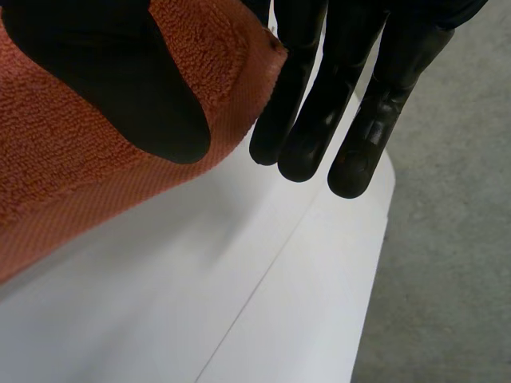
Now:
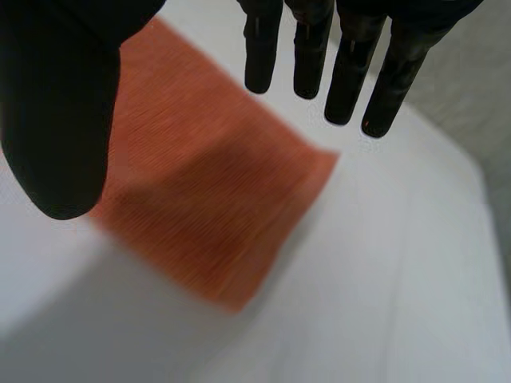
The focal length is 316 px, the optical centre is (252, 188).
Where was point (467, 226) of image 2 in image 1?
[361, 230]
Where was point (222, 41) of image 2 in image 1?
out of view
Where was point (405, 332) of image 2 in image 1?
[246, 334]
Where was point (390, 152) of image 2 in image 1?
hidden
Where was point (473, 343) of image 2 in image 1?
[317, 350]
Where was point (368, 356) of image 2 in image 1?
[187, 359]
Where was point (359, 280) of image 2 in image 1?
[215, 268]
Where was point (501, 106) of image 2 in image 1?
[433, 123]
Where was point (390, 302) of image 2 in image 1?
[242, 299]
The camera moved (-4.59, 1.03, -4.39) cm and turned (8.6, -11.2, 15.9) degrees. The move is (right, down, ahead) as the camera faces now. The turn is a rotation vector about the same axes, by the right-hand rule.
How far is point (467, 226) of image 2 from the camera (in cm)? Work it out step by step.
Match in image 1: (361, 230)
Lens distortion: small
With the camera's turn undone = (361, 230) rotated by (-8.6, 11.2, -15.9) degrees = (455, 241)
Shift in y = 241 - 226 = 15 px
Pixels from centre = 241 - 188 = 53 px
Depth = (focal length * move down - pixels from centre * move ahead) / shift = (316 * 1.03 - 53 * (-4.39)) / 15 = (325.48 - (-232.67)) / 15 = 558.15 / 15 = 37.2 cm
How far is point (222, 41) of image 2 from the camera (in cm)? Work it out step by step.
Match in image 1: out of view, so can't triangulate
Estimated depth ~ 36.7 cm
